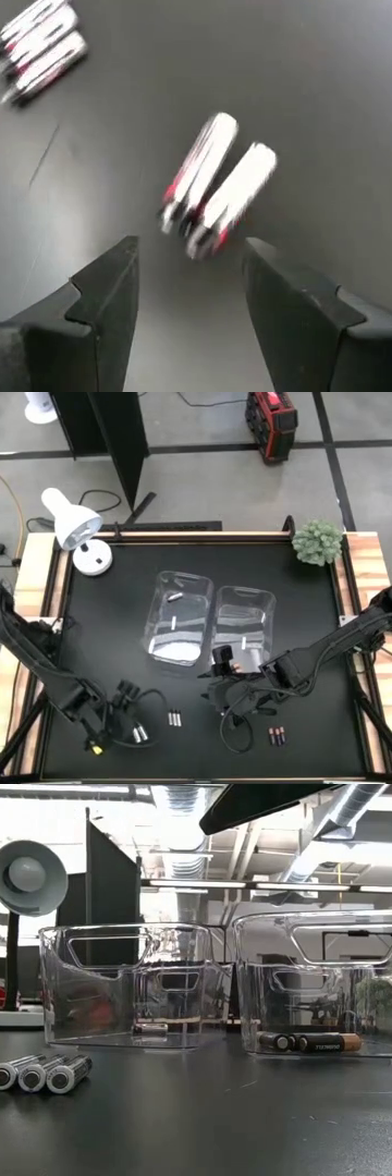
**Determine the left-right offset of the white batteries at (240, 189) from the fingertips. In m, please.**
Right: 0.025 meters

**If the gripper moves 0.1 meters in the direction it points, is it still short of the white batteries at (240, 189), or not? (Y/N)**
N

